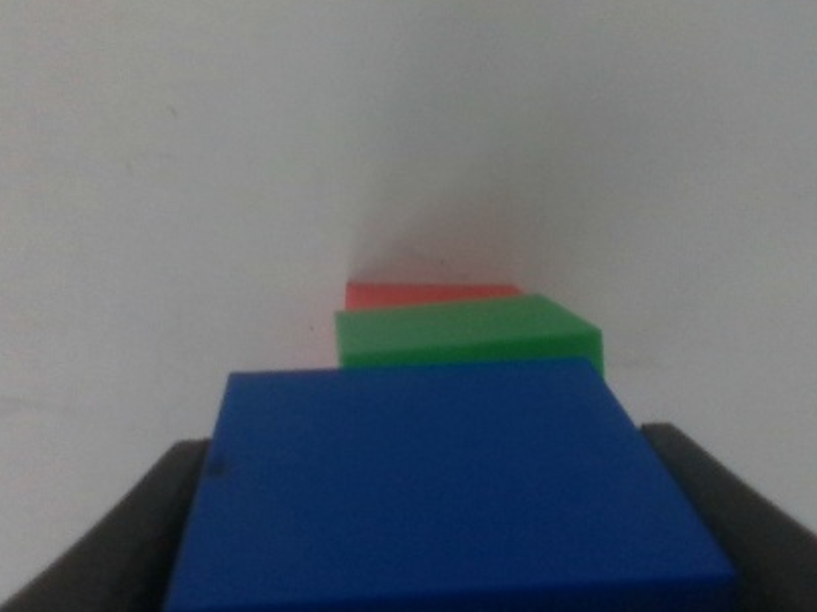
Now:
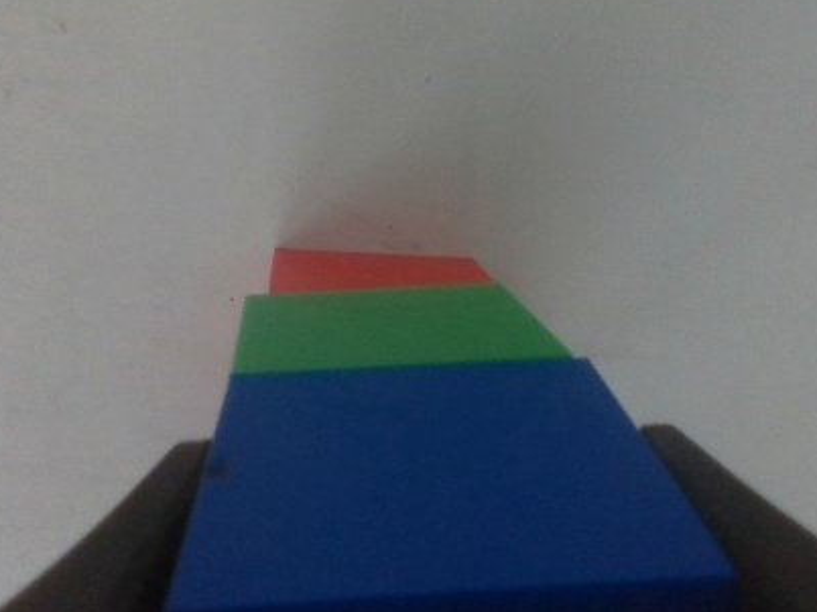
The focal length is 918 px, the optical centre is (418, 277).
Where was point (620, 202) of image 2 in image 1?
[636, 233]
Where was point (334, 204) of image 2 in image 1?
[394, 244]
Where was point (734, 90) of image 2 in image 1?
[727, 135]
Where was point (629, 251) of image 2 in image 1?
[646, 274]
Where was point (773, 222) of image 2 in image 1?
[769, 245]
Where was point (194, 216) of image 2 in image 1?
[279, 259]
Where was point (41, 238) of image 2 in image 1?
[154, 283]
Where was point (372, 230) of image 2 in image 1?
[427, 265]
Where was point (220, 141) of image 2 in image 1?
[299, 196]
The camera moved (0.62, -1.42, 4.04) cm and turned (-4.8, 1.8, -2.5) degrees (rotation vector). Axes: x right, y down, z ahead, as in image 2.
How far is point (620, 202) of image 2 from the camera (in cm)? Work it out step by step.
Match in image 1: (636, 233)
Lens distortion: small
Without the rotation = (636, 233) rotated by (4.8, -1.8, 2.5) degrees = (611, 165)
Parallax in y = 165 - 202 = -37 px
Pixels from centre = 165 - 277 = -112 px
Depth = (focal length · move down - pixels from centre · move ahead) / parallax = (918 · (-1.42) - (-112) · 4.04) / (-37) = (-1303.56 - (-452.48)) / (-37) = -851.08 / (-37) = 23.0 cm
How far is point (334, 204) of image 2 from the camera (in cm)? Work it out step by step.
Match in image 1: (394, 244)
Lens distortion: small
Without the rotation = (394, 244) rotated by (4.8, -1.8, 2.5) degrees = (368, 165)
Parallax in y = 165 - 204 = -39 px
Pixels from centre = 165 - 277 = -112 px
Depth = (focal length · move down - pixels from centre · move ahead) / parallax = (918 · (-1.42) - (-112) · 4.04) / (-39) = (-1303.56 - (-452.48)) / (-39) = -851.08 / (-39) = 21.8 cm
